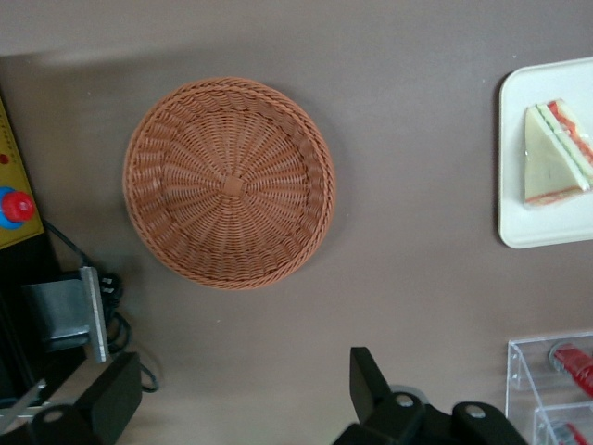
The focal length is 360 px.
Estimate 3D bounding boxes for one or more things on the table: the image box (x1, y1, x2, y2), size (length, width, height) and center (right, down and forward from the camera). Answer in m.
1. round wicker basket: [123, 78, 335, 289], [0.283, 0.282, 0.057], [-0.092, -0.050, 0.520] m

